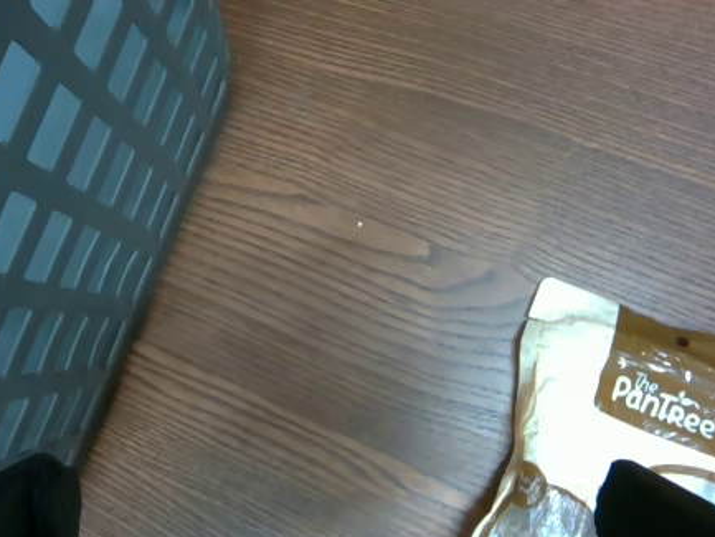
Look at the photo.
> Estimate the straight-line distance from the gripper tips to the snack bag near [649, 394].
0.245 m
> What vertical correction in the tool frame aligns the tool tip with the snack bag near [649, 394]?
down 0.093 m
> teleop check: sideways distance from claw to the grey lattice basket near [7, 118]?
left 0.091 m
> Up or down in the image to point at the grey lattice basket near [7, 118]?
up
